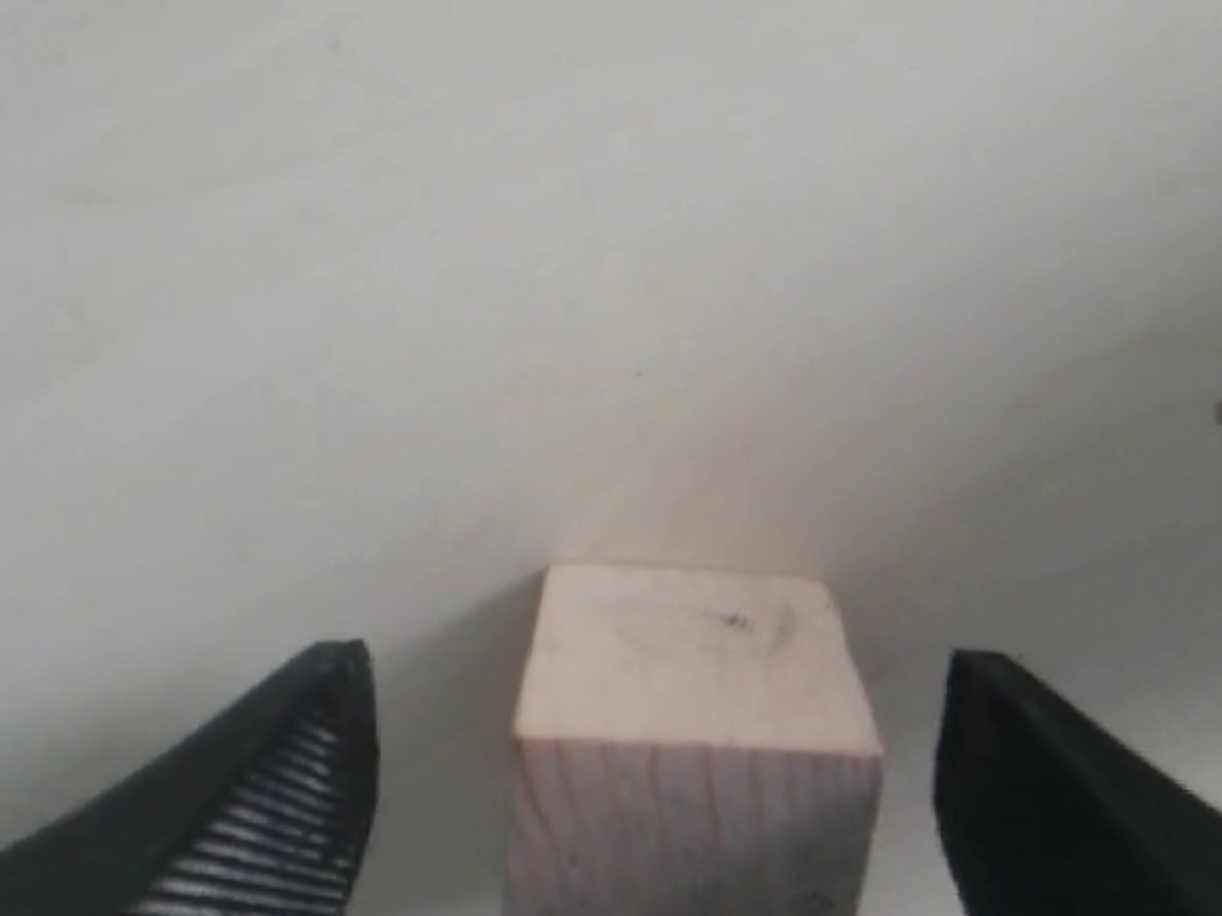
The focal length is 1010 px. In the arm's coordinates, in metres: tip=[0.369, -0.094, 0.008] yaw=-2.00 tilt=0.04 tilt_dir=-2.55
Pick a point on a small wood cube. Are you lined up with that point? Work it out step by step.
Small wood cube: pixel (699, 753)
Going straight down, the gripper lands at: (671, 721)
Gap right in the picture ≈ 0.002 m
Gap up in the picture ≈ 0.006 m (as if seen from straight overhead; perspective puts the point's pixel below the landing spot)
Picture right, in the arm's axes = (cos(yaw), sin(yaw)) = (cos(-2.00), sin(-2.00)) = (-0.416, -0.909)
Picture up, in the arm's axes = (-sin(yaw), cos(yaw)) = (0.909, -0.416)
Move = gap right * picture right + gap up * picture up = 0.002 * (-0.416, -0.909) + 0.006 * (0.909, -0.416) = (0.005, -0.004) m
New position = tip + move = (0.369, -0.094) + (0.005, -0.004) = (0.374, -0.098) m
Length of the move = sqrt(0.005^2 + (-0.004)^2) = 0.006 m
Lined up (within 0.02 m)? 0.006 < 0.02, so yes
